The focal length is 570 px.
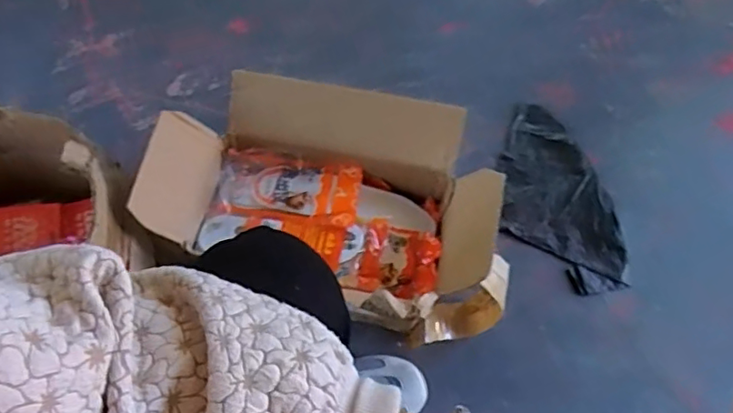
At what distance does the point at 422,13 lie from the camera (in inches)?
43.35

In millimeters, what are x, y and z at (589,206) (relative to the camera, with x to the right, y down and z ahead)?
(327, 1, 840)

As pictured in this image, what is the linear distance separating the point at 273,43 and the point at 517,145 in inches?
17.51

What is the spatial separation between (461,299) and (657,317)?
0.267m

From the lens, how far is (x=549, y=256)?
81.9 centimetres

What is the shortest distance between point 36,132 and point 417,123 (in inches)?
16.43

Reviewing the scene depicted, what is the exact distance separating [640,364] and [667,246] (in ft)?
0.640

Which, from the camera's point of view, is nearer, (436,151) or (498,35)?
(436,151)

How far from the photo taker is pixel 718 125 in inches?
37.43

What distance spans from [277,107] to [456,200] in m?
0.233

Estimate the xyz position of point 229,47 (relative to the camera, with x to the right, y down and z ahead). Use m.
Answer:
(-0.229, -0.265, 0.957)

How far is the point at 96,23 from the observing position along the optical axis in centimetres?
96.3

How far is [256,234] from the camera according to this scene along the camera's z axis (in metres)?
0.397

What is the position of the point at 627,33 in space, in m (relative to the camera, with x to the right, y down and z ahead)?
(0.462, -0.307, 1.016)

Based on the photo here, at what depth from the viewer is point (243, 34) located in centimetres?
97.7

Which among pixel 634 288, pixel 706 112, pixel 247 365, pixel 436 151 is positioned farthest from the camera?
pixel 706 112

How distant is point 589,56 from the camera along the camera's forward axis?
978 millimetres

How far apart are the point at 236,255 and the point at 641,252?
2.159ft

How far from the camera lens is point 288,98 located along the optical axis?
0.658 metres

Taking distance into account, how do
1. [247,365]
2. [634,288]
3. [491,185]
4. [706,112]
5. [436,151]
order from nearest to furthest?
[247,365] < [491,185] < [436,151] < [634,288] < [706,112]

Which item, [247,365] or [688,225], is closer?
[247,365]

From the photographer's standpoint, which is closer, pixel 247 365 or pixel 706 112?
pixel 247 365

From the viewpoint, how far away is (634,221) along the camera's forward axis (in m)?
0.851
